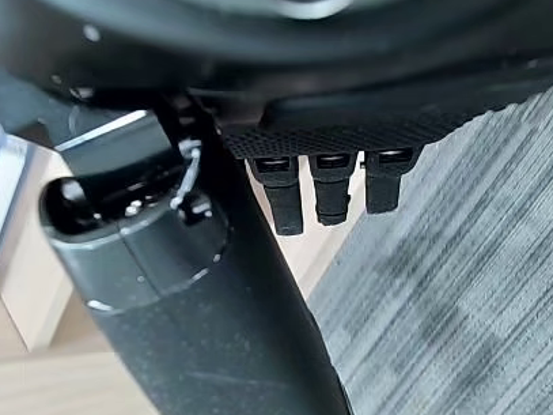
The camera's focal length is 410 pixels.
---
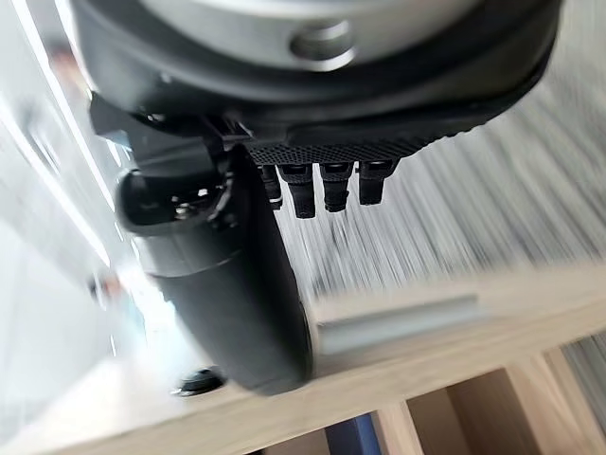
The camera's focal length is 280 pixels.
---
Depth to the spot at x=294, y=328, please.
8 centimetres
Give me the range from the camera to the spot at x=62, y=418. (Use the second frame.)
15 centimetres
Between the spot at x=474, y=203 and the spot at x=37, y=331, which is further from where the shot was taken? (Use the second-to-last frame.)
the spot at x=474, y=203
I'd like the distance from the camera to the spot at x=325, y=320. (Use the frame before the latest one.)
75 centimetres
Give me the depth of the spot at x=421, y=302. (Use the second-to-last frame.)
66 centimetres
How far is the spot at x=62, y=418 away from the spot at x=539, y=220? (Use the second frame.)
75 centimetres
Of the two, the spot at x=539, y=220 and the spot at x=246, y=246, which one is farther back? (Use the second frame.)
the spot at x=539, y=220
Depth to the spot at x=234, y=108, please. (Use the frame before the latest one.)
6 centimetres
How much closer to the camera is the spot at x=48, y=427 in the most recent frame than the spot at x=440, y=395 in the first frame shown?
48 centimetres
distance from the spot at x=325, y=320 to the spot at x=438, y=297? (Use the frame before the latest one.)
21 centimetres
